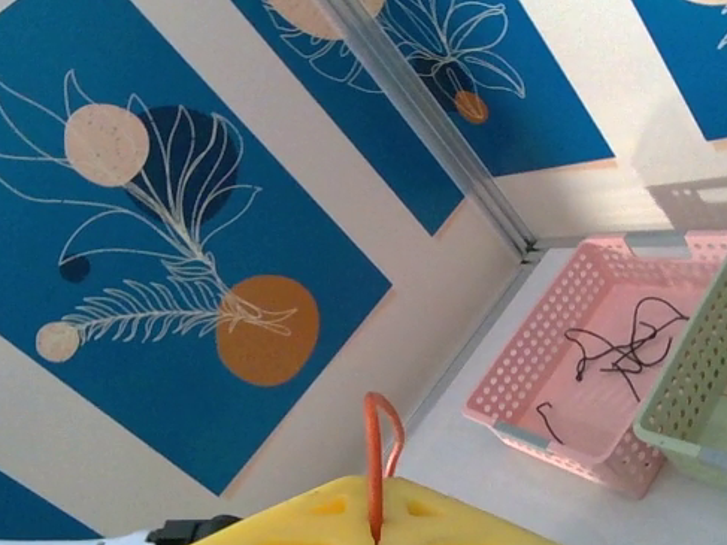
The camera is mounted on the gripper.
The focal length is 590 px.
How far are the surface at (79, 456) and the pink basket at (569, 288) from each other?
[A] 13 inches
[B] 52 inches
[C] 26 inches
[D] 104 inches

[C] 26 inches

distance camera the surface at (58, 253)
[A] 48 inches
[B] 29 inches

[B] 29 inches

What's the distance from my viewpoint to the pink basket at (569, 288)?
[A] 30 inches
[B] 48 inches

[A] 30 inches

